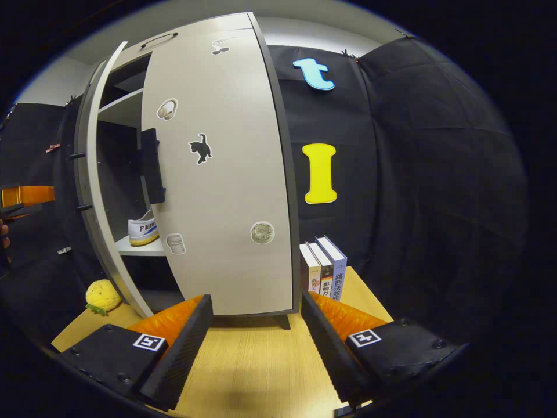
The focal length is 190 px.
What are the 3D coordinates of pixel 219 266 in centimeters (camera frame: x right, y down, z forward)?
(-11.5, 13.1, 33.9)

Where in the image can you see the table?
[252,360]

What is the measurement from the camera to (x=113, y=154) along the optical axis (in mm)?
384

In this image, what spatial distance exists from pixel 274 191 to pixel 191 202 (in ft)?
0.493

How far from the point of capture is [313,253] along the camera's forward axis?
530mm

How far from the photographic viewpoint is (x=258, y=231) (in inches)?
13.26

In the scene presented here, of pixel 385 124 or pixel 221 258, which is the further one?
pixel 385 124

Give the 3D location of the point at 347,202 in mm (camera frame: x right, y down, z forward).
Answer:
(365, -37, 923)

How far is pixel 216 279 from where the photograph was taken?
1.130ft

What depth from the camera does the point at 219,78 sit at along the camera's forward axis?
251mm

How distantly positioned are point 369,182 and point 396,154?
9.42 inches

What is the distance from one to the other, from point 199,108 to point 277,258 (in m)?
0.355

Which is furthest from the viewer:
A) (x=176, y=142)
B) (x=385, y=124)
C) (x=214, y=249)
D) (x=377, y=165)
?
(x=377, y=165)

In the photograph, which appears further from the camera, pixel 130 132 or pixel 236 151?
pixel 130 132

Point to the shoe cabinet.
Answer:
(124, 75)

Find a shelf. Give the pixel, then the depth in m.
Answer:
(141,248), 0.334 m

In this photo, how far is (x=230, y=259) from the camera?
340mm

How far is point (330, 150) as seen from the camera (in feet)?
2.745

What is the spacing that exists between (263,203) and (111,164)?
50.5cm

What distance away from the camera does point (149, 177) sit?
244 mm
